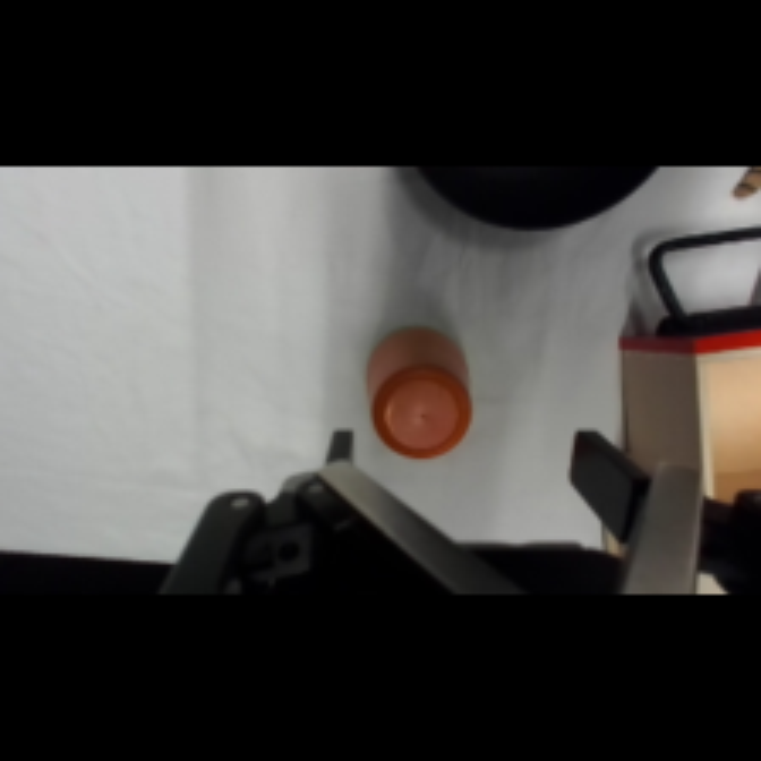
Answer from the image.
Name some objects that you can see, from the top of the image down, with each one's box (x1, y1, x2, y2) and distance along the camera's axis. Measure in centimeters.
black bowl: [421, 166, 659, 231]; 28.5 cm
orange cup: [367, 330, 472, 459]; 25.2 cm
wooden box: [622, 333, 761, 503]; 25.7 cm

